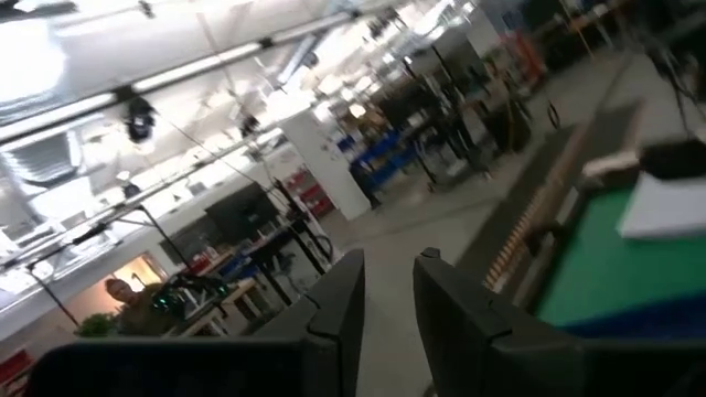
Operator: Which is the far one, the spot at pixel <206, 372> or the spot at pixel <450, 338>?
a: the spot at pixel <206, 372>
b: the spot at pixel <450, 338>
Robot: b
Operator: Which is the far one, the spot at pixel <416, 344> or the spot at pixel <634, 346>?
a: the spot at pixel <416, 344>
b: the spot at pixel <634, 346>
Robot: a
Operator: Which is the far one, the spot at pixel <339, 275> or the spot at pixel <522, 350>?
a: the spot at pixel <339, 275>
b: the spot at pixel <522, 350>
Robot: a
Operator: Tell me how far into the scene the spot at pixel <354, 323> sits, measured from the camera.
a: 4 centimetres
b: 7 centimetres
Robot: b
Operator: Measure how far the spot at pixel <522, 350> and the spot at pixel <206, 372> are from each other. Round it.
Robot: 4 centimetres.
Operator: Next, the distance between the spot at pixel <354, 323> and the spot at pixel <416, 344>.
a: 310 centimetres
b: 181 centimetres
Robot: b
